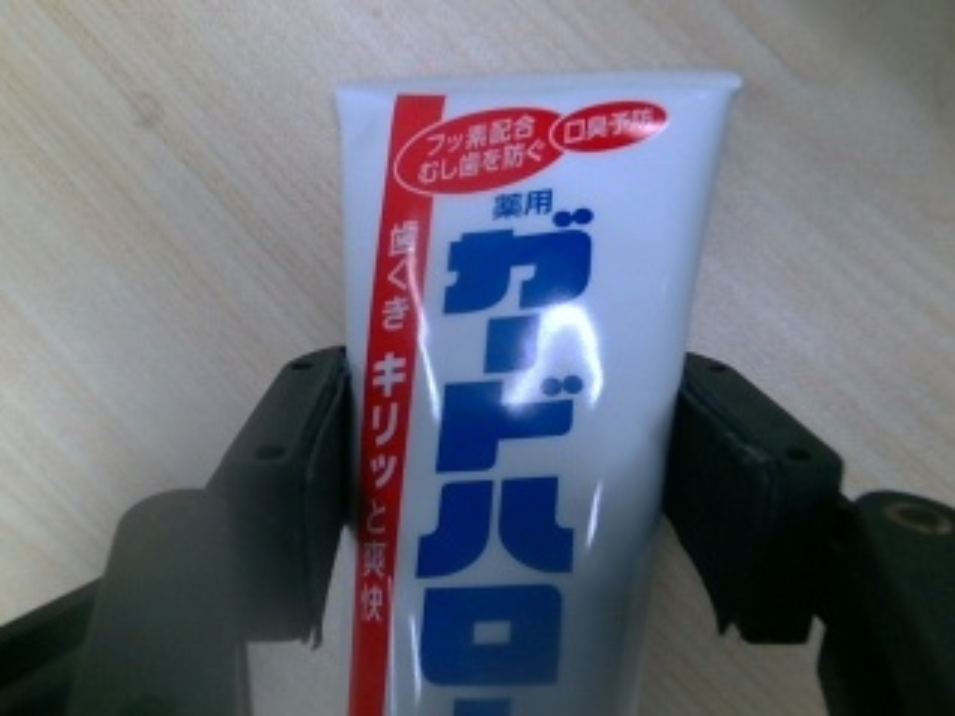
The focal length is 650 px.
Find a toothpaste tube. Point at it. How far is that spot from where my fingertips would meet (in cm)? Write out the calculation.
Where the fingertips would meet: pixel (495, 395), depth ≈ 11.2 cm
Toothpaste tube: pixel (529, 180), depth ≈ 7.4 cm
Forward = object depth − fingertip depth = 7.4 − 11.2 = -3.8 cm
Right of the fingertips ≈ 0.1 cm
Down from the fingertips ≈ -2.7 cm
Total distance = √(forward² + right² + down²) = √((-3.8)² + 0.1² + (-2.7)²) = 4.7 cm
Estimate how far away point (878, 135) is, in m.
0.104
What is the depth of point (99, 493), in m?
0.116
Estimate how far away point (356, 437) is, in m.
0.082
